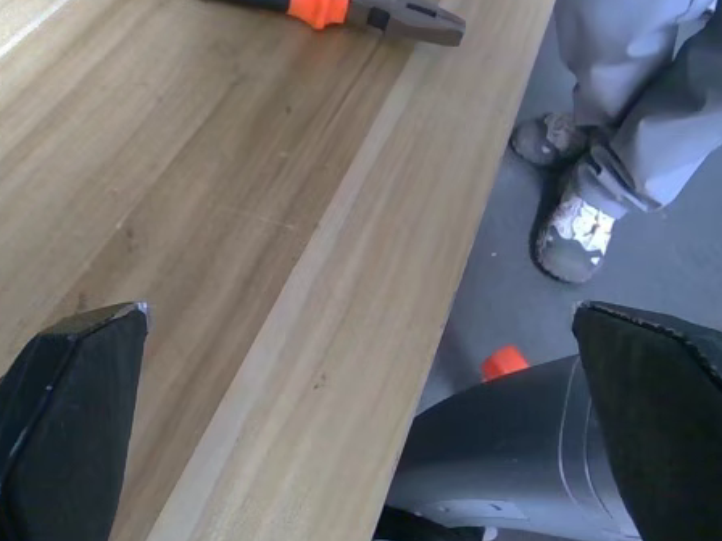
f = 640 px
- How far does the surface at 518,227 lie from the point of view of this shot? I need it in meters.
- 1.179 meters
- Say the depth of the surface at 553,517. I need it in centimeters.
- 37.9 centimeters
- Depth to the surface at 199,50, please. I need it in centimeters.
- 25.0 centimeters
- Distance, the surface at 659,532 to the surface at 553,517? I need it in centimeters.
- 32.6 centimeters
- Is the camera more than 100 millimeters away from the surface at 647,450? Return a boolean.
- false
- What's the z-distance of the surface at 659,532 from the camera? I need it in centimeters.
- 8.2 centimeters
